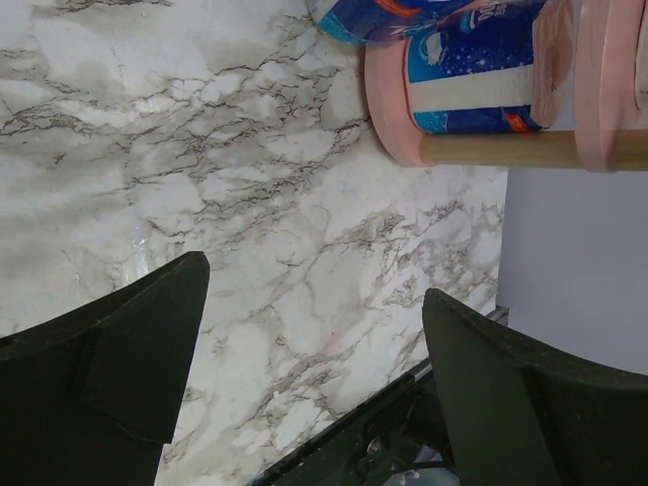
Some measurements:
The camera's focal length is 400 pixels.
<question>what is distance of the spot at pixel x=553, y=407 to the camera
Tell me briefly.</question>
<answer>It's roughly 2.6 inches from the lens.</answer>
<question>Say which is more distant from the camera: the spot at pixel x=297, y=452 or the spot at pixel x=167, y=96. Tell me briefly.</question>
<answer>The spot at pixel x=297, y=452 is further.</answer>
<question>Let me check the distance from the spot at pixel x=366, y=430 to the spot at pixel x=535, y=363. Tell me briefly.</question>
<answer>17.2 inches or so.</answer>
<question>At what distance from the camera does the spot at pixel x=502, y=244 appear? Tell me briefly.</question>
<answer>It's 27.7 inches away.</answer>
